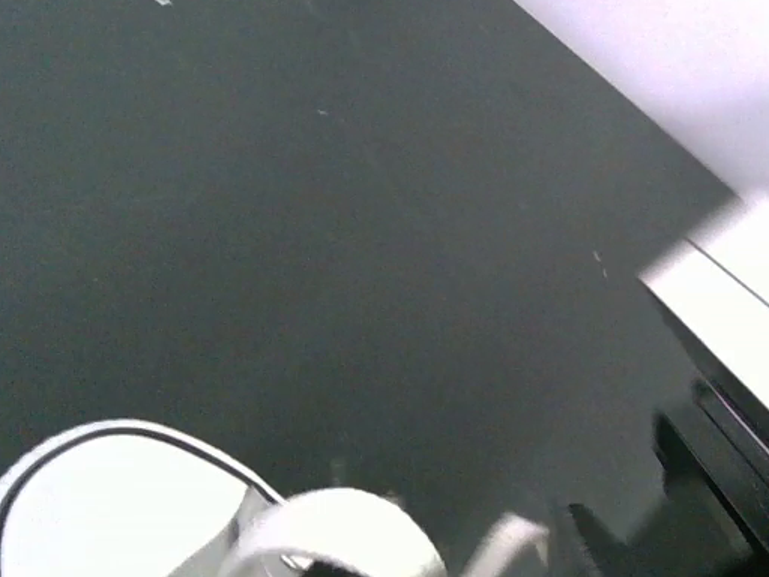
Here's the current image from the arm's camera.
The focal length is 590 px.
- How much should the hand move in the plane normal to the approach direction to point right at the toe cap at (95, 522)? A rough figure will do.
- 11 centimetres to the left / 5 centimetres down
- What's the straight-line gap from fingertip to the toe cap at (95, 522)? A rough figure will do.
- 13 centimetres
